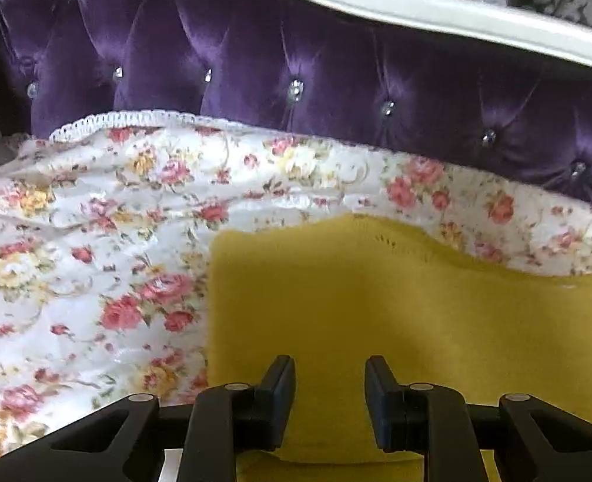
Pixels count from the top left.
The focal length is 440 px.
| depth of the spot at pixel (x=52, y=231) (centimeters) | 26.1 |
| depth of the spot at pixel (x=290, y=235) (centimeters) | 25.8 |
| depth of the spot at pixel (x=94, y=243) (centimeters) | 25.8 |
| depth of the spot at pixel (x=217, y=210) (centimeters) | 30.0 |
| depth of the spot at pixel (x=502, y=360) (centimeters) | 20.1 |
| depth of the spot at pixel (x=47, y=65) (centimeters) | 39.0 |
